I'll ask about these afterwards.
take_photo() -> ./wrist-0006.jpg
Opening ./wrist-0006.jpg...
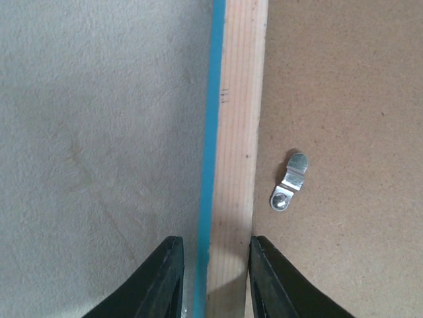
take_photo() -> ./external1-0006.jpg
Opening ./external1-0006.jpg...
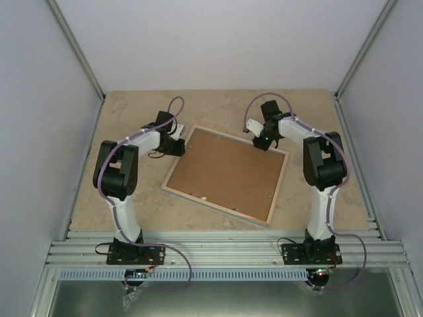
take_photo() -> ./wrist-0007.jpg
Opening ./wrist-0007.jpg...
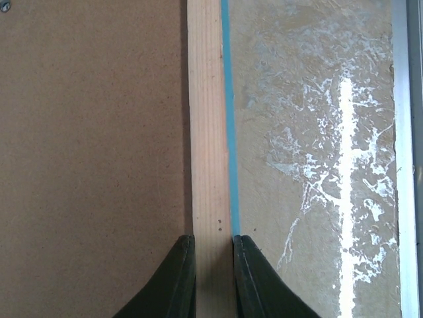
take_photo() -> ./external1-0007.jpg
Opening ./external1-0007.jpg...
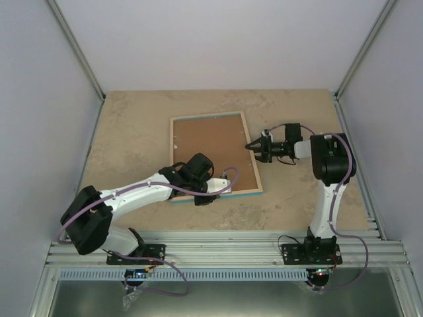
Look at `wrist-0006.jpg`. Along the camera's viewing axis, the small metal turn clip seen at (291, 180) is 10.3 cm out.
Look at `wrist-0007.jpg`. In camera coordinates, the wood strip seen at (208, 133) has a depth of 10.6 cm.
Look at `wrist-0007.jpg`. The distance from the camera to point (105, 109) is 17.2 cm.
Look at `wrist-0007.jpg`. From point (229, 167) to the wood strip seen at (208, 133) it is 1.6 cm.
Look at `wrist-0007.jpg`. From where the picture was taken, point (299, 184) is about 16.9 cm away.
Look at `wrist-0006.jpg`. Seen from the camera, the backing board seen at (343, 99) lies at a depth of 10.4 cm.
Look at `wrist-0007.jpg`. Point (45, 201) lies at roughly 17.3 cm from the camera.
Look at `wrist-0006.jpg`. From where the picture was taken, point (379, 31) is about 10.4 cm away.
